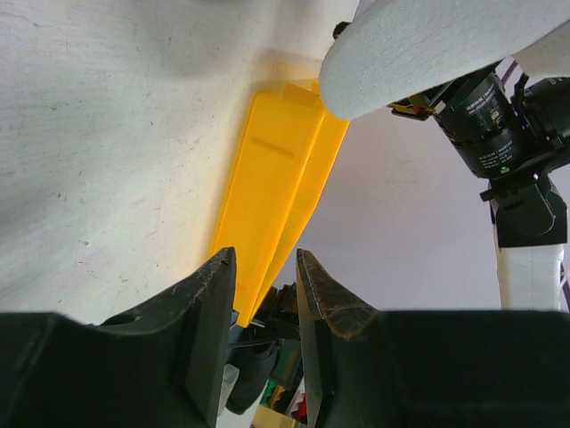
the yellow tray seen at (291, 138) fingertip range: 156 millimeters.
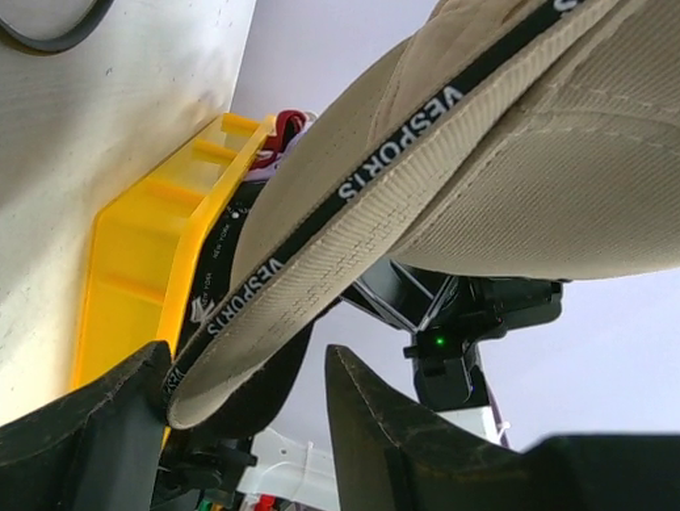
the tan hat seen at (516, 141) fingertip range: 87 millimeters.
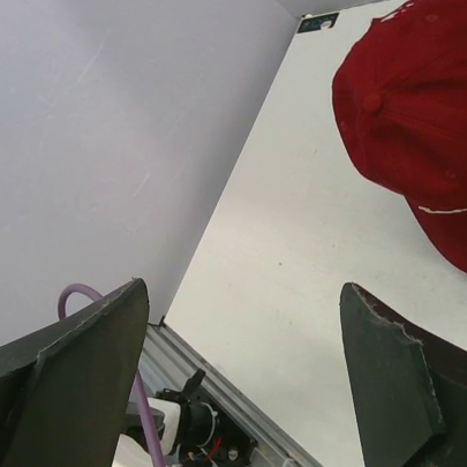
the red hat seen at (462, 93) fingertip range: 257 millimeters.
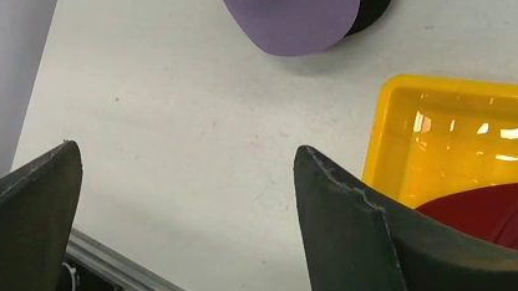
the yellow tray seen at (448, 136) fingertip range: 366 millimeters.
